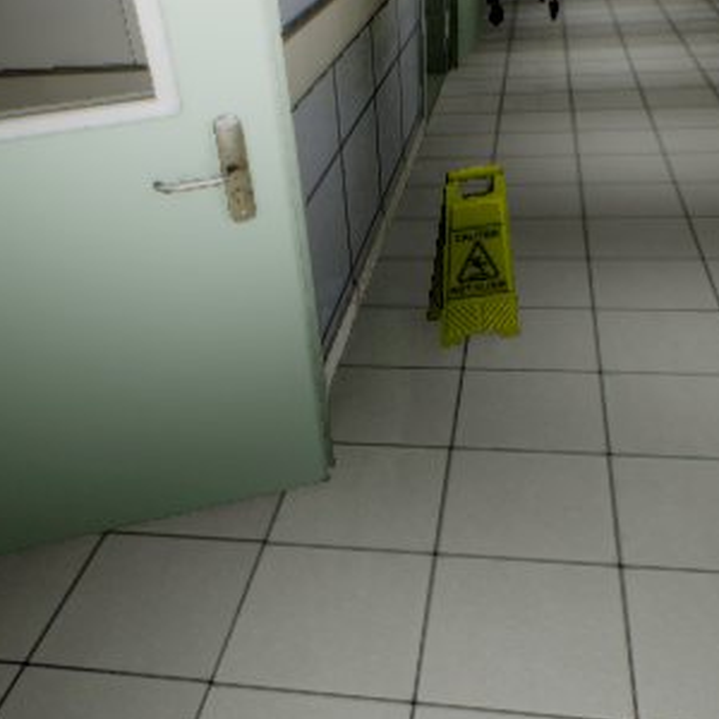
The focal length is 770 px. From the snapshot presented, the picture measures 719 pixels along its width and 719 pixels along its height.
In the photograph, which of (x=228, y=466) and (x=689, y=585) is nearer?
(x=689, y=585)

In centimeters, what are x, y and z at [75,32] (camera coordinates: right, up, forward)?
(-69, 77, 210)

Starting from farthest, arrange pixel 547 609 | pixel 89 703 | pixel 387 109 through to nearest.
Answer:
pixel 387 109 > pixel 547 609 > pixel 89 703

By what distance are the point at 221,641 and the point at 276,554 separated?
1.08ft

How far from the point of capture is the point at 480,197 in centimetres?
294

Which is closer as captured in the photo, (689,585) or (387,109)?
(689,585)

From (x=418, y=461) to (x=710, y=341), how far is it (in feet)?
4.31

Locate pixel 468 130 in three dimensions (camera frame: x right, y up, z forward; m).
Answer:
(0.75, 1.47, 5.61)

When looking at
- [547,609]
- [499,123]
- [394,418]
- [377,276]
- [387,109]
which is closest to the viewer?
[547,609]

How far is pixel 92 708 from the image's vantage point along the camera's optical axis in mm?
1717

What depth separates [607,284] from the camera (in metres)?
3.46

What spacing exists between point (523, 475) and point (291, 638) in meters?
0.92

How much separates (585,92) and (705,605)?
16.8ft

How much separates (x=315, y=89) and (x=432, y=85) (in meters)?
4.16

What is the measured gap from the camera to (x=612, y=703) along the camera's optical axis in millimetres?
1617

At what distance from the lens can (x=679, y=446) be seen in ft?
7.95

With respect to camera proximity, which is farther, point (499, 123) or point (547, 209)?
point (499, 123)

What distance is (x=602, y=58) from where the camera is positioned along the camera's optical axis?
7.11 m

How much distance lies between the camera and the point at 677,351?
2.93 metres

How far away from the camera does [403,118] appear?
477 cm

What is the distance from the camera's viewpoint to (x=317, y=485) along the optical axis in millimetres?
2397

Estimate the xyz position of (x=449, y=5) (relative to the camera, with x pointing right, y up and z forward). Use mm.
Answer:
(726, 2691, 6803)

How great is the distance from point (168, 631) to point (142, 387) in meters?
0.65
